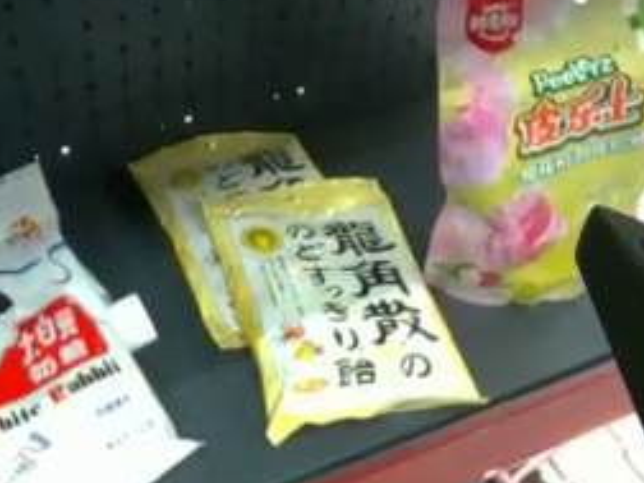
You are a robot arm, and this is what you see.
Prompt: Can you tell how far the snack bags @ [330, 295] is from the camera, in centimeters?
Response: 52.7 centimeters

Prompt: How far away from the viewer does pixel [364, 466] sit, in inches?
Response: 19.0 inches

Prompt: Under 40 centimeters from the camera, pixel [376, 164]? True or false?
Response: false

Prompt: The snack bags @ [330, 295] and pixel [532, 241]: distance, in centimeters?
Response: 13.0 centimeters

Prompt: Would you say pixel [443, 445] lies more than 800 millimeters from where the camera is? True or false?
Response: false

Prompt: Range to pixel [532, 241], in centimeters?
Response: 54.3 centimeters

